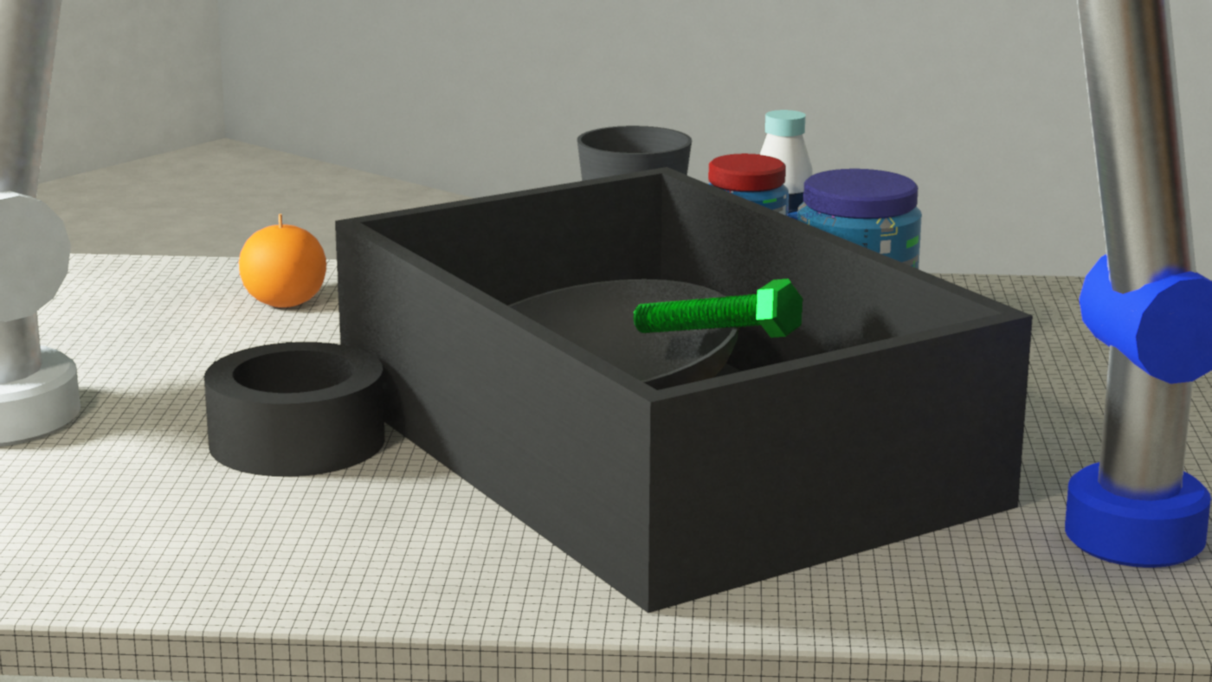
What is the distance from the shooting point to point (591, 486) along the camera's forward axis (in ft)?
3.726

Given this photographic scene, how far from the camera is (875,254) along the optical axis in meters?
1.305

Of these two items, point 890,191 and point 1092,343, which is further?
point 1092,343

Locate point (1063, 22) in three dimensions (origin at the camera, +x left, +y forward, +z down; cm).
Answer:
(-82.4, 377.0, -57.3)

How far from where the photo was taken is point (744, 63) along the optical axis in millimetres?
4249

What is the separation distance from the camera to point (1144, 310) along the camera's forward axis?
1.108m

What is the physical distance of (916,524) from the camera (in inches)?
47.05

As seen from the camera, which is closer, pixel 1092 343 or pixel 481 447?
pixel 481 447

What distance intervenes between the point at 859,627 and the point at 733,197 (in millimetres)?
416

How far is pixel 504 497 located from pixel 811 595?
0.666ft

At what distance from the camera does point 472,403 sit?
1.244m

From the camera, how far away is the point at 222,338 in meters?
1.509

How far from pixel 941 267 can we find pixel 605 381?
9.997 feet

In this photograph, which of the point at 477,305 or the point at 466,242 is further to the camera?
the point at 466,242

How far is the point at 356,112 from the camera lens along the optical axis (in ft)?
16.497

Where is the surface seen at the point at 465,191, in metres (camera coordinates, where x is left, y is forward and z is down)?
(0.326, 4.861, -0.347)

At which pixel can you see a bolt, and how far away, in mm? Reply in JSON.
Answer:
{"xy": [727, 312], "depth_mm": 1309}

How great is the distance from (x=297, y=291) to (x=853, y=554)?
1.800ft
